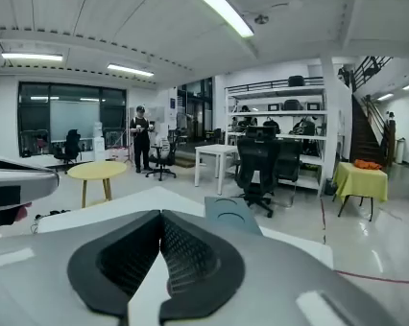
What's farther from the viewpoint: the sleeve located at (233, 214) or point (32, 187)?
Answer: The sleeve located at (233, 214).
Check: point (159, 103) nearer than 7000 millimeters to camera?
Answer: Yes.
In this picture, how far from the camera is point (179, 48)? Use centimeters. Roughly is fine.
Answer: About 255 centimeters.
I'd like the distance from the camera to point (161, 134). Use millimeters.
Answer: About 5125 millimeters.
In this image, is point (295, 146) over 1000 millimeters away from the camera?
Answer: Yes.
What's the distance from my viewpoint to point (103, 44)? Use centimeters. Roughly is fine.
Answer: About 174 centimeters.
